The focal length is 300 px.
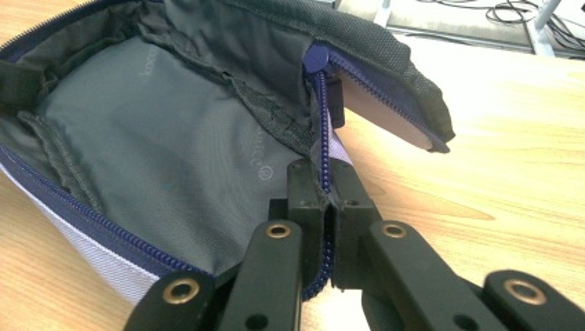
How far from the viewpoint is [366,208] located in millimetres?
76

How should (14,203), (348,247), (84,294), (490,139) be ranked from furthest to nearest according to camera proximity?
(490,139), (14,203), (84,294), (348,247)

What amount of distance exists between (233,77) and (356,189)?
15.3 centimetres

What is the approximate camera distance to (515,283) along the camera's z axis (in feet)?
0.18

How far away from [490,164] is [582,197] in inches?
2.32

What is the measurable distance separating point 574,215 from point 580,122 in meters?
0.10

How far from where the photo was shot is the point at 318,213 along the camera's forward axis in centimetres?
7.8

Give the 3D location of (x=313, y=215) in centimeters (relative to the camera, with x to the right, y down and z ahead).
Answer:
(0.6, 1.3, 7.8)

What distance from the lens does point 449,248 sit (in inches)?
7.28

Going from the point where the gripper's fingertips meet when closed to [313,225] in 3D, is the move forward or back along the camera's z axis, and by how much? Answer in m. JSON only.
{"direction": "back", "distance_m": 0.034}

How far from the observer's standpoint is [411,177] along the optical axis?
0.22m

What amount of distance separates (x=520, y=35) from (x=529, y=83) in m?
1.29

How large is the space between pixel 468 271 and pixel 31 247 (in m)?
0.27

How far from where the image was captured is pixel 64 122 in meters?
0.20

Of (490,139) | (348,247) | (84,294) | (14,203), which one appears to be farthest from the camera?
(490,139)

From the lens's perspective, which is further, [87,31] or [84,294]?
[87,31]

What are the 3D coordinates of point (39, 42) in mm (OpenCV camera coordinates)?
(-161, -78, 190)

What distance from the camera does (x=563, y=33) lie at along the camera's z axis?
4.142 ft

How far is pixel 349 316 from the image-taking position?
0.534 feet

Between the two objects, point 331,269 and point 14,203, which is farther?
point 14,203

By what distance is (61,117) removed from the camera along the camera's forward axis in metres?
0.20

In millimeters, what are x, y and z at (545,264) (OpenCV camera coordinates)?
(152, 59, 178)

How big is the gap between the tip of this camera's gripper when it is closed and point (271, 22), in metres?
0.10

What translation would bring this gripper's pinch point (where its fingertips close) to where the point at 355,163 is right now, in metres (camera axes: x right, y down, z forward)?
(0.039, -0.008, 0.114)

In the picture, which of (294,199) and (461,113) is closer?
(294,199)

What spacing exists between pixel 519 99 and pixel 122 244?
1.053 feet

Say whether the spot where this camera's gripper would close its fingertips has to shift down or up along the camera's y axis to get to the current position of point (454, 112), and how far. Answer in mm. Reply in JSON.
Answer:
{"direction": "up", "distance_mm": 52}
